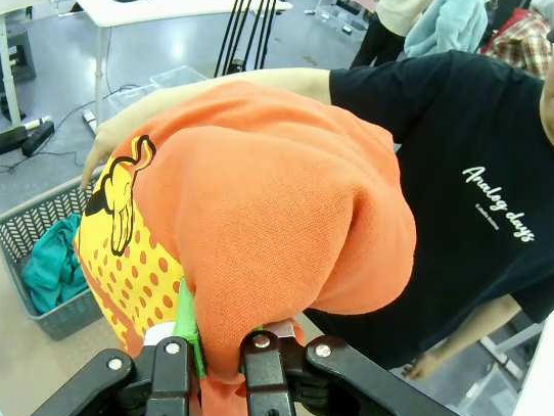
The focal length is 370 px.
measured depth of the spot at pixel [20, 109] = 2.06 m
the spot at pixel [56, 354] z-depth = 0.55 m
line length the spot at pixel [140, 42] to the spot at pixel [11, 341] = 3.10 m
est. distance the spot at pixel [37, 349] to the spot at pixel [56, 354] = 0.04 m
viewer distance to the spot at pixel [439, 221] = 0.53 m
